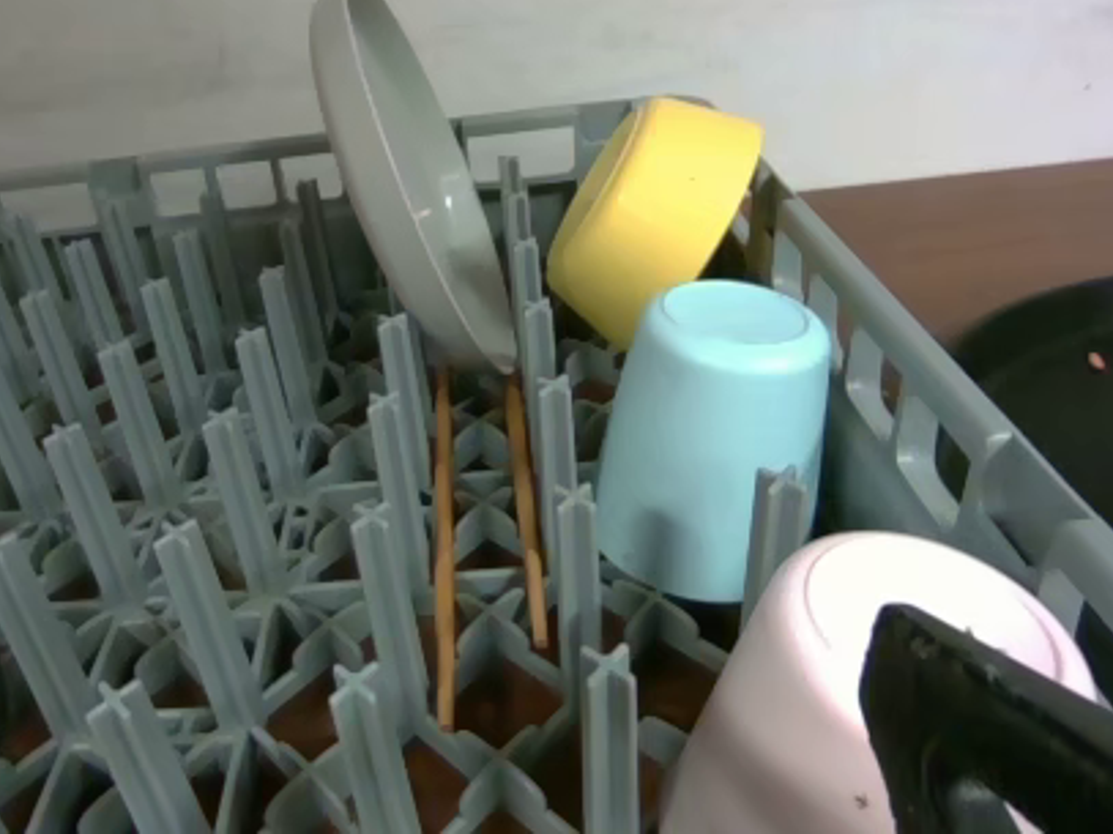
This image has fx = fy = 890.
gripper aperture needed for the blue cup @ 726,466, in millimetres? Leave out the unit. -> 65
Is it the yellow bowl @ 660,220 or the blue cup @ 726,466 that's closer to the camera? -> blue cup
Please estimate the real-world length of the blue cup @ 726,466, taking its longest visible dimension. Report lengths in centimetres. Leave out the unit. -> 10.1
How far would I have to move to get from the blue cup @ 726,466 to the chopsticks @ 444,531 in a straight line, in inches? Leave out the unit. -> 4.2
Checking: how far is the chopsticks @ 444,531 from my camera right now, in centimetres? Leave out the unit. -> 32.2
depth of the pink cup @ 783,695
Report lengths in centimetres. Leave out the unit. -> 16.2
